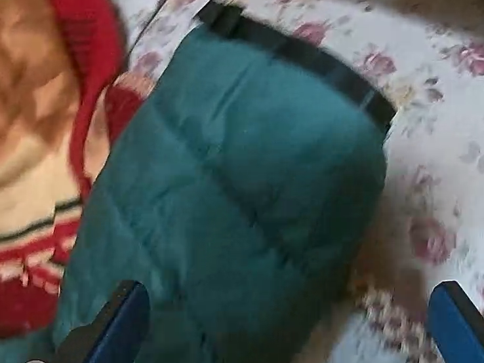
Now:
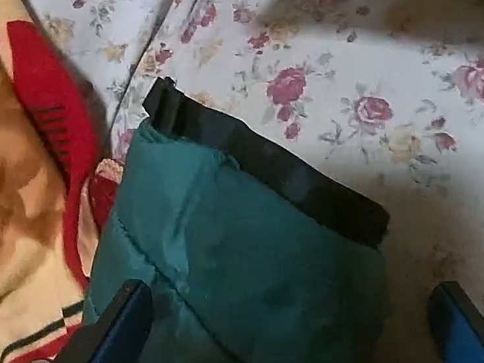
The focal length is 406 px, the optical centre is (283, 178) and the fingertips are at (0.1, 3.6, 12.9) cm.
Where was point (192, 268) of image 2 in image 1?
[229, 137]
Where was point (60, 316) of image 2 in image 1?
[51, 213]
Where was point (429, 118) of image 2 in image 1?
[425, 77]
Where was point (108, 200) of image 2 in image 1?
[129, 105]
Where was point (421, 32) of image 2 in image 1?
[427, 15]
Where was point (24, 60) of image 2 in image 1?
out of view
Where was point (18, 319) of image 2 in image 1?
[4, 215]
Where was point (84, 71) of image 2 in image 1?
out of view
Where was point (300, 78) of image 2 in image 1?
[320, 31]
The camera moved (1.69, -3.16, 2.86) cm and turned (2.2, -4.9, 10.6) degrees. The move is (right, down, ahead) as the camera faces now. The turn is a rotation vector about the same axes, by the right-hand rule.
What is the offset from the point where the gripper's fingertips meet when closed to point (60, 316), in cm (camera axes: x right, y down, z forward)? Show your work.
In image 1: (51, 213)
Lens distortion: too large to triangulate
Estimated depth ≈ 25.0 cm
Right of the camera ≈ -16.2 cm
Down from the camera ≈ 10.0 cm
Offset = (right, down, depth) - fingertips = (-16.2, 10.0, 25.0) - (0.1, 3.6, 12.9) = (-16.3, 6.4, 12.1) cm
Between the fingers? no
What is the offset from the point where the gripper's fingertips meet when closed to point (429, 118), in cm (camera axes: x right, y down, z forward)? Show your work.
In image 1: (425, 77)
Lens distortion: too large to triangulate
Estimated depth ≈ 14.9 cm
Right of the camera ≈ 5.7 cm
Down from the camera ≈ -2.3 cm
Offset = (right, down, depth) - fingertips = (5.7, -2.3, 14.9) - (0.1, 3.6, 12.9) = (5.6, -5.9, 2.0) cm
Between the fingers? no
